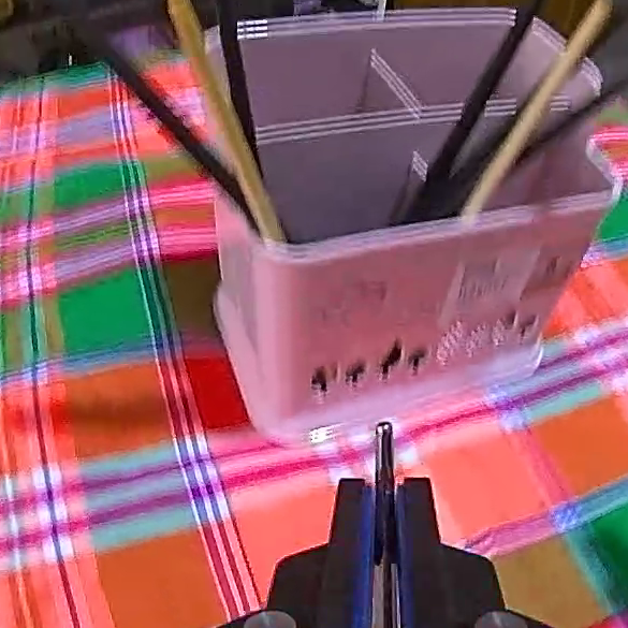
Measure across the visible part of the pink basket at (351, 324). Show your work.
Real size ≈ 17.0 cm
Edge pixels: (406, 12), (424, 400)
Apparent size = √((424 - 406)² + (400 - 12)²) = 388 px
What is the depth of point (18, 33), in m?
1.260
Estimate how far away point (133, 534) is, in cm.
23.6
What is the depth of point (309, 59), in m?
0.248
